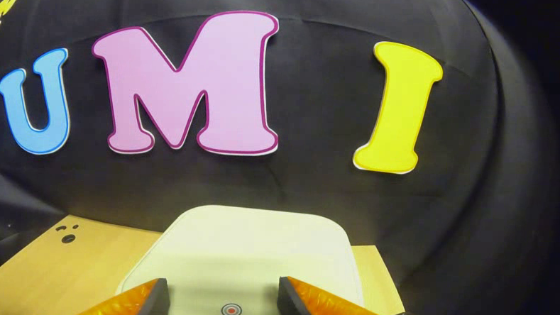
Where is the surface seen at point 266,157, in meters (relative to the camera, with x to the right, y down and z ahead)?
(-0.025, -0.001, 0.430)

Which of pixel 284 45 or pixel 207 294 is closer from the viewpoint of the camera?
pixel 207 294

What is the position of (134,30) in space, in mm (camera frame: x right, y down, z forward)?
(-235, -281, 289)

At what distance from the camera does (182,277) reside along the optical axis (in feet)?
0.489

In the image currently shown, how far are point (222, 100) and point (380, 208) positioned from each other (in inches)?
17.36

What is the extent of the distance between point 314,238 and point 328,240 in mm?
16

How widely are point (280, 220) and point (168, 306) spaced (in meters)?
0.171

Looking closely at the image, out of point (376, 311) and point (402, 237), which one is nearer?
point (376, 311)

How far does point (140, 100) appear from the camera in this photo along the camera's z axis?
0.353 metres

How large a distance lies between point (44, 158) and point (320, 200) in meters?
0.753

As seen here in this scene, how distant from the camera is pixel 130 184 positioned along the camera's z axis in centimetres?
45.5

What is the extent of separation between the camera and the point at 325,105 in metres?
0.386

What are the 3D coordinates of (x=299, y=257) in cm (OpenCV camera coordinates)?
(2.3, 10.5, 19.7)

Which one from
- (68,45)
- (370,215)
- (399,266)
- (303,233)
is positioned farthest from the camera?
(399,266)

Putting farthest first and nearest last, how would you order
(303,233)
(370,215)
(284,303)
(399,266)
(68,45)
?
(399,266) > (370,215) > (68,45) > (303,233) > (284,303)

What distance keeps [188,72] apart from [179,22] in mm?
112

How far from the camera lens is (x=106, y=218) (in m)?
0.543

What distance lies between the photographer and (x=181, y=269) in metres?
0.157

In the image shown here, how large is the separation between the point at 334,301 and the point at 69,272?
0.663 metres

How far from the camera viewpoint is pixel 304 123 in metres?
0.401

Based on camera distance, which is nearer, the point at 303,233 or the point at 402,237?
the point at 303,233

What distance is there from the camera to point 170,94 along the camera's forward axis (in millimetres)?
355

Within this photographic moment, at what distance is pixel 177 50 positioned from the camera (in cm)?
32.2
